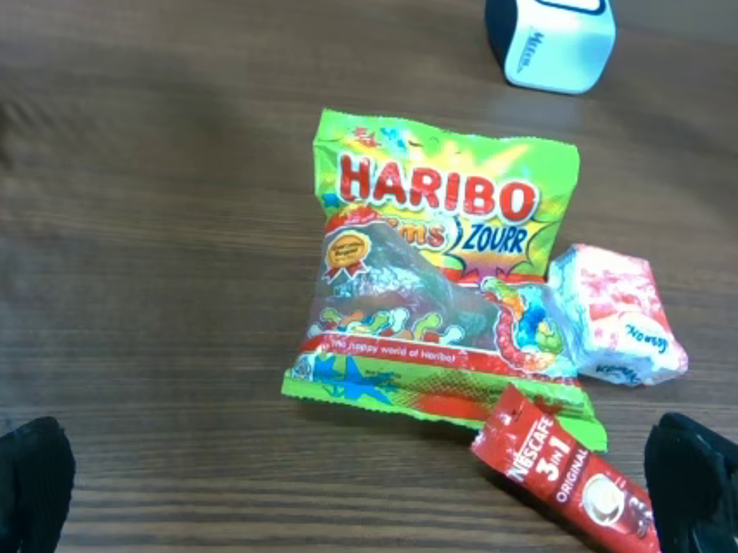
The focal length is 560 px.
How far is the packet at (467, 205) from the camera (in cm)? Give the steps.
Real span: about 13.2 cm
Edges: (315, 184), (561, 219)
Span in the image = sqrt((561 - 315)^2 + (219 - 184)^2) = 248 px
Distance = focal length * real span / span in the image = 560 * 13.2 / 248 = 29.8 cm
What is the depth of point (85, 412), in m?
0.221
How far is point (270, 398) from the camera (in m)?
0.242
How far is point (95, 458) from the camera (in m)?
0.210
